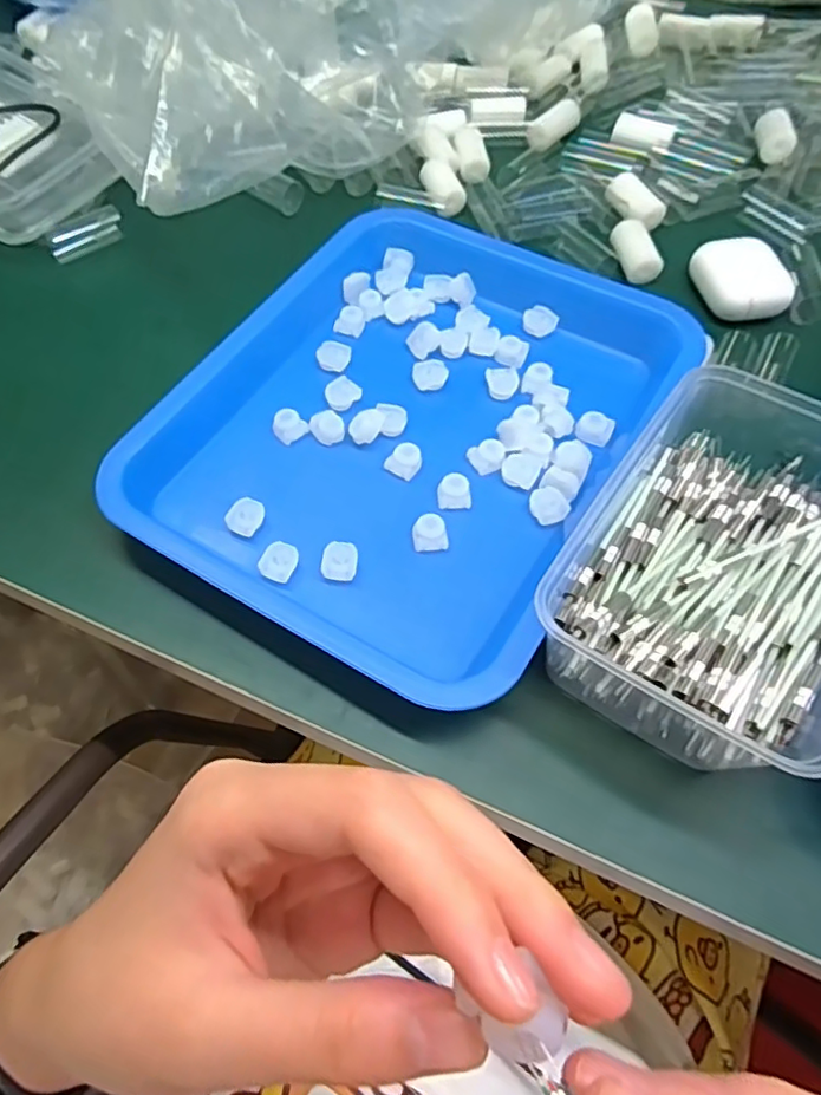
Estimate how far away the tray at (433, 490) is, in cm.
36.6
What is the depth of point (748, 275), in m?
0.401
